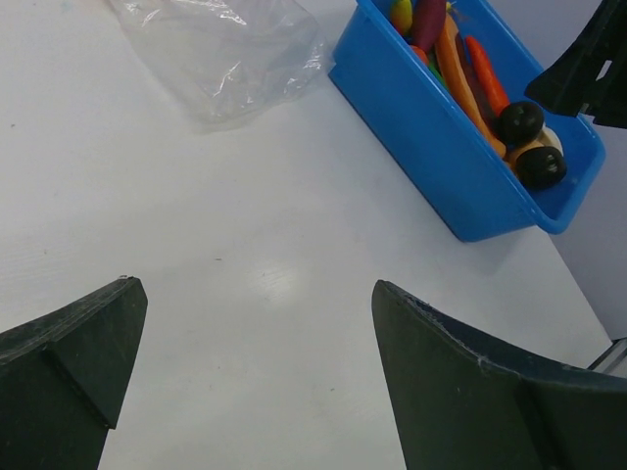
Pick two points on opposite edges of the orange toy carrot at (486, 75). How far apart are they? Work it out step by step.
True size ≈ 13.6 cm
Opposite edges: (467, 36), (503, 109)
Size in the image = √((503 − 467)² + (109 − 36)²) = 81 px
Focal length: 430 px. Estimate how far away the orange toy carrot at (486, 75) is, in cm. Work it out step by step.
Depth = focal length × true size ÷ size in the image = 430 × 13.6 ÷ 81 = 72.2 cm
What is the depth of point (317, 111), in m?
0.58
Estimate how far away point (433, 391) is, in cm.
9.2
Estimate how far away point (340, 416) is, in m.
0.41
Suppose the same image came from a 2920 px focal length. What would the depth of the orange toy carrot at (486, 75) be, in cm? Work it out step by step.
Depth = focal length × true size ÷ size in the image = 2920 × 13.6 ÷ 81 = 490.3 cm
